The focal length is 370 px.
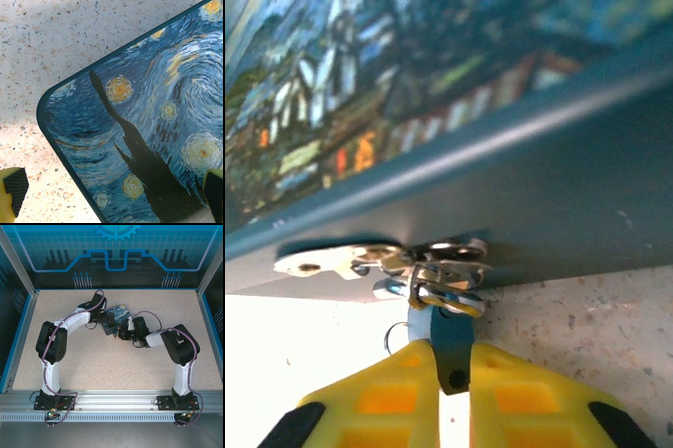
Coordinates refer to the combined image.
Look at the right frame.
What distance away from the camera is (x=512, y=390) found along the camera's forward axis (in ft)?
0.234

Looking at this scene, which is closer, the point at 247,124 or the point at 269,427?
the point at 247,124

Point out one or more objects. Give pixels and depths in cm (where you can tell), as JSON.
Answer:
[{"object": "counter", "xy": [635, 327], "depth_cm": 8.2}, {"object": "padlock", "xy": [446, 280], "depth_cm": 7.6}, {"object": "silvery hasp", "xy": [336, 259]}, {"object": "painted tin", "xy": [598, 140]}, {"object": "key", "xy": [446, 336], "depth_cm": 9.2}]

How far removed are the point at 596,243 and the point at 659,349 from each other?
35mm

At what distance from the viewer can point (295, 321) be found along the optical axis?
0.174m

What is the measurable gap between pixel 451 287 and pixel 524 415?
0.029m

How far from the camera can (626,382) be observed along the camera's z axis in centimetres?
8.1

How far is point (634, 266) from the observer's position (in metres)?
0.081

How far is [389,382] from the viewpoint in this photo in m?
0.072

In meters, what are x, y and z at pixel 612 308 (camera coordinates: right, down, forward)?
(0.039, 0.020, 0.086)

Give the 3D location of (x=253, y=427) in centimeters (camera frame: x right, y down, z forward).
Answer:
(-9.6, 10.0, 17.7)

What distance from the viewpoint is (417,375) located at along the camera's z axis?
2.88 inches

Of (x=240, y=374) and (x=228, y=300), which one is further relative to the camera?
(x=228, y=300)

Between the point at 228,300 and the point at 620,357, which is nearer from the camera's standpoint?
the point at 620,357

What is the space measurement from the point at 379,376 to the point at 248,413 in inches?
6.09

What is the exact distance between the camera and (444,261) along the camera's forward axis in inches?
2.63

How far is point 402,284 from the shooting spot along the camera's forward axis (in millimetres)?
80
